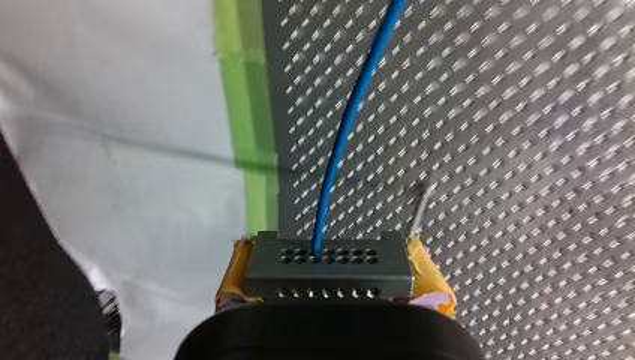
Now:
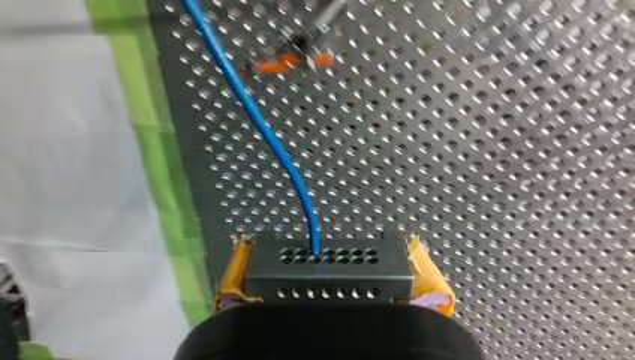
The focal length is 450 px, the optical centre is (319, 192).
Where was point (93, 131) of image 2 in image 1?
[216, 225]
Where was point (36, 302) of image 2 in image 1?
[129, 326]
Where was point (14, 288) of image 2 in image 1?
[114, 307]
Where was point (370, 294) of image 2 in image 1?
moved
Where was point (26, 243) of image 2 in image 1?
[136, 283]
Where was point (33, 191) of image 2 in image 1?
[156, 250]
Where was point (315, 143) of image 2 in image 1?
hidden
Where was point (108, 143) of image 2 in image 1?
[225, 236]
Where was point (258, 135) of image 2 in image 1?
hidden
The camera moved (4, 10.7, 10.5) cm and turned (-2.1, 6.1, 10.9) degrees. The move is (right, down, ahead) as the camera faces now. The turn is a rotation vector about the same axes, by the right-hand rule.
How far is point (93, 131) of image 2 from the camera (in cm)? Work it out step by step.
In image 1: (216, 225)
Lens distortion: small
With the camera's turn undone = (216, 225) rotated by (2.1, -6.1, -10.9) degrees = (172, 233)
Disparity in y = 233 - 131 = 102 px
Pixels from centre = 233 - 192 = 41 px
Depth = (focal length * move down - pixels from centre * move ahead) / disparity = (450 * 10.7 - 41 * 10.5) / 102 = (4815 - 430.5) / 102 = 4384.5 / 102 = 43.0 cm
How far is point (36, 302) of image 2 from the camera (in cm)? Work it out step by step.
In image 1: (129, 326)
Lens distortion: small
With the camera's turn undone = (129, 326) rotated by (2.1, -6.1, -10.9) degrees = (102, 354)
Disparity in x = 102 - 36 = 66 px
Pixels from centre = 102 - 319 = -217 px
Depth = (focal length * move right - pixels from centre * move ahead) / disparity = (450 * 4 - (-217) * 10.5) / 66 = (1800 - (-2278.5)) / 66 = 4078.5 / 66 = 61.8 cm
